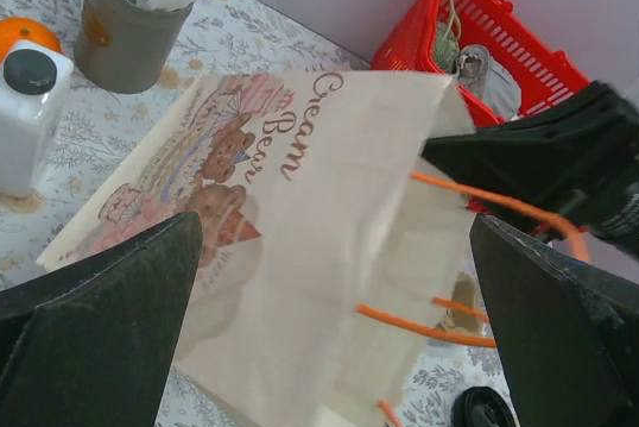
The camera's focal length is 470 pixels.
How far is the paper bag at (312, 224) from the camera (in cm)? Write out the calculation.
Physical size ≈ 21.8 cm
Opposite edges: (188, 373), (438, 76)
Size in the image = sqrt((438 - 188)^2 + (373 - 76)^2) = 388 px
Distance from the camera = focal length * physical size / size in the image = 470 * 21.8 / 388 = 26.4 cm
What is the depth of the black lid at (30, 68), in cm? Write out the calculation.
Physical size ≈ 3.7 cm
Opposite edges: (30, 49), (30, 94)
Size in the image = 94 - 49 = 45 px
Distance from the camera = focal length * physical size / size in the image = 470 * 3.7 / 45 = 38.6 cm
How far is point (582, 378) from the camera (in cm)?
8.3
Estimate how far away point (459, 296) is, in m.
0.753
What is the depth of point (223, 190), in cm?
30.8
